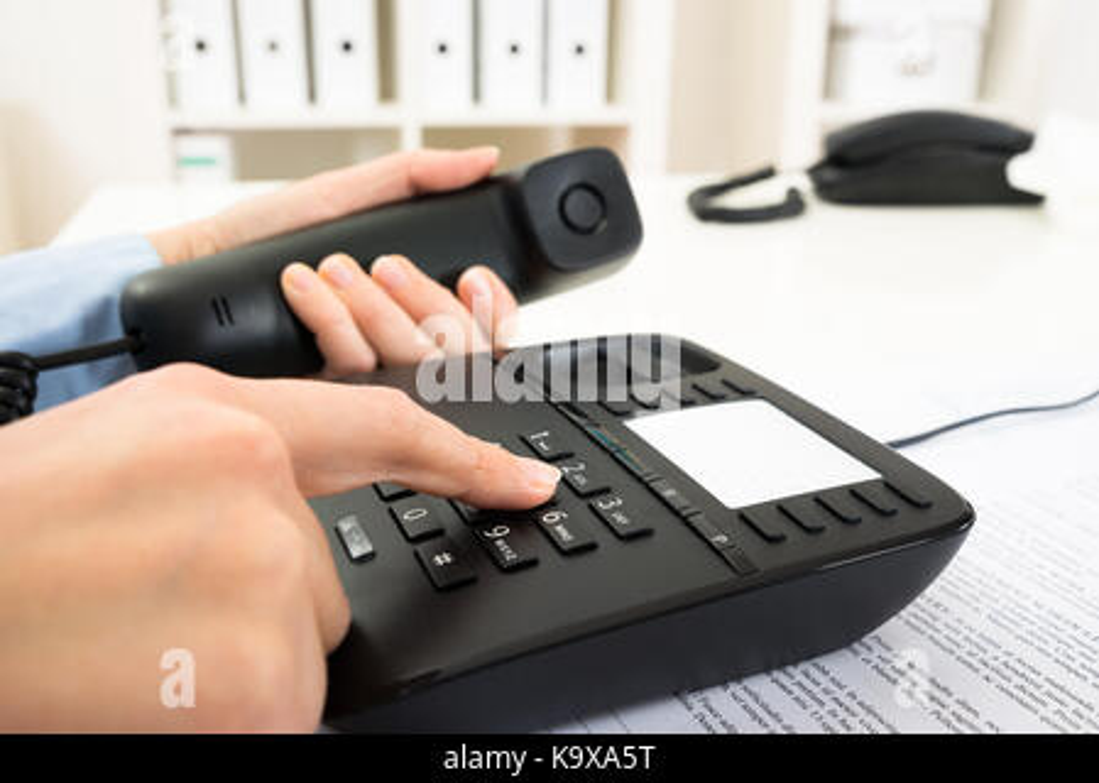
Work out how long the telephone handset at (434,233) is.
About 7.9 inches.
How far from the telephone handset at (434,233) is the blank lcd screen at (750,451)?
About 7.8 inches.
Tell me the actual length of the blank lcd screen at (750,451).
About 2.8 inches.
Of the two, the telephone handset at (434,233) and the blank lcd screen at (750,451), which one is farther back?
The telephone handset.
